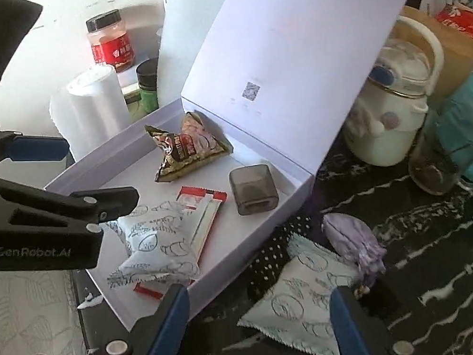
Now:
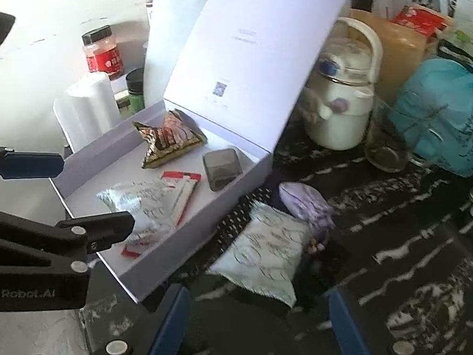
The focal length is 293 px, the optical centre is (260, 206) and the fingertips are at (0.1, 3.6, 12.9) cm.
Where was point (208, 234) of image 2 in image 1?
[237, 271]
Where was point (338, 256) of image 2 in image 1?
[386, 303]
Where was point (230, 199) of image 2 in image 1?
[265, 230]
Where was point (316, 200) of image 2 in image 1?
[367, 239]
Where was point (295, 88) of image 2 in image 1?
[347, 99]
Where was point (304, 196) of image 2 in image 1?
[354, 234]
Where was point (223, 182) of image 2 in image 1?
[254, 206]
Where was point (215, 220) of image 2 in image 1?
[246, 254]
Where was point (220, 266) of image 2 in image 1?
[255, 317]
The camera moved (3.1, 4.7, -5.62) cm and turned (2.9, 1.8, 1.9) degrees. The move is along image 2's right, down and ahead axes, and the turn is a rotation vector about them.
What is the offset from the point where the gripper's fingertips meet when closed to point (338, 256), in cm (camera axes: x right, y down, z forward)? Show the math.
Match in image 1: (386, 303)
Lens distortion: too large to triangulate
Depth ≈ 32.9 cm
Right of the camera ≈ 9.1 cm
Down from the camera ≈ 5.8 cm
Offset = (right, down, depth) − fingertips = (9.1, 5.8, 32.9) − (0.1, 3.6, 12.9) = (9.0, 2.2, 20.0) cm
Between the fingers? no
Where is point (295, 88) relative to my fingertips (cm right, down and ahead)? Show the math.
Match in image 1: (347, 99)
Lens distortion: too large to triangulate
Depth ≈ 32.4 cm
Right of the camera ≈ 4.2 cm
Down from the camera ≈ -14.0 cm
Offset = (right, down, depth) − fingertips = (4.2, -14.0, 32.4) − (0.1, 3.6, 12.9) = (4.1, -17.6, 19.5) cm
Between the fingers? no
